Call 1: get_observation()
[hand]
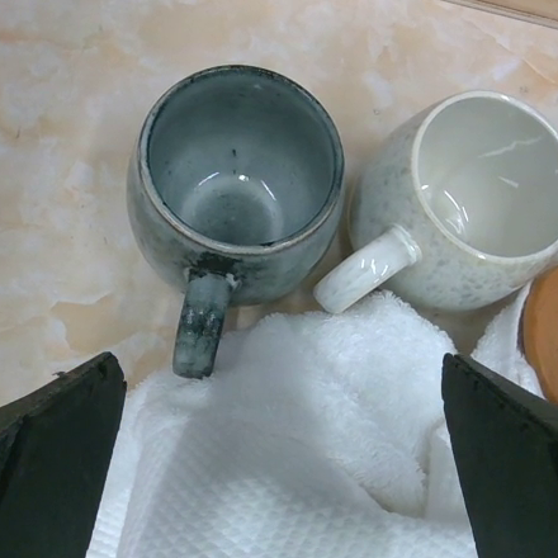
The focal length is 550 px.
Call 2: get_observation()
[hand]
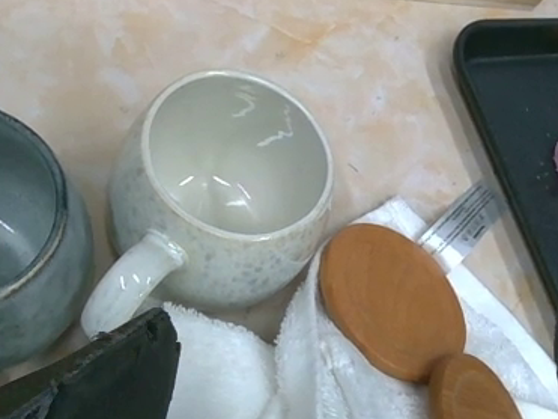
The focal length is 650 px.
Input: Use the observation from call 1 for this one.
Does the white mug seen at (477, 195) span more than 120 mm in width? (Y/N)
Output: N
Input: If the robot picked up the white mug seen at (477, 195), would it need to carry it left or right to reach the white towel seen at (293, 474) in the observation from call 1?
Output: left
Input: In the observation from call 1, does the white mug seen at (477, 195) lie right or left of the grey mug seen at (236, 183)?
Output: right
